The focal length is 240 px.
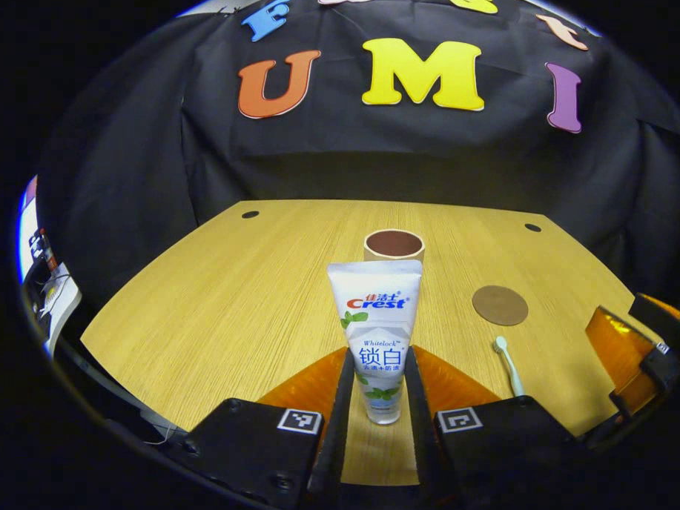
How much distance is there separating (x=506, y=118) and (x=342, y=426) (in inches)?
30.02

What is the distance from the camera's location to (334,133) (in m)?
0.59

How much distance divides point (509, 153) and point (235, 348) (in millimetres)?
804

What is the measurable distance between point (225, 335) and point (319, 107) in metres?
0.67

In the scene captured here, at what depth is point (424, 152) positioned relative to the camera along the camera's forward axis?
22.02 inches

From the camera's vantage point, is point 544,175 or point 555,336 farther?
point 544,175

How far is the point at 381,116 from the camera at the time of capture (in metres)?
0.54

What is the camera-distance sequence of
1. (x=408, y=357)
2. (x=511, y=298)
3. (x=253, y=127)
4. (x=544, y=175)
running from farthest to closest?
(x=253, y=127), (x=544, y=175), (x=511, y=298), (x=408, y=357)

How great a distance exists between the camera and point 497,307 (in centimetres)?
30.6

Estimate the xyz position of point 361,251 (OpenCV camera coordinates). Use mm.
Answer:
(44, -8, 491)

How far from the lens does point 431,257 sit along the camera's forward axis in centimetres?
44.6

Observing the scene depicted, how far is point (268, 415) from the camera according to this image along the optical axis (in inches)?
2.67

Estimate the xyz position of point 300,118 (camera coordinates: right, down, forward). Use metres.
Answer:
(-0.135, -0.452, 0.590)

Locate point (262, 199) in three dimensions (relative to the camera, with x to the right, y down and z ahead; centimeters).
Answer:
(-27.4, -21.2, 77.0)

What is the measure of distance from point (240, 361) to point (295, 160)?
61.7 centimetres

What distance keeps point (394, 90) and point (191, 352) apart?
0.79 meters

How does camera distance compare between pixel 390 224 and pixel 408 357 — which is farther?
pixel 390 224

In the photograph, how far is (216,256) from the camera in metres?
0.52

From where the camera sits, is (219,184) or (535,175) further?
(219,184)

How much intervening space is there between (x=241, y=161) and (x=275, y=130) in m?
0.17

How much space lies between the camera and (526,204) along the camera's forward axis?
55.2 cm

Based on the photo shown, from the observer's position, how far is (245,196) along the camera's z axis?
765 millimetres

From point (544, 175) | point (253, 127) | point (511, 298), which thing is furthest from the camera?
point (253, 127)
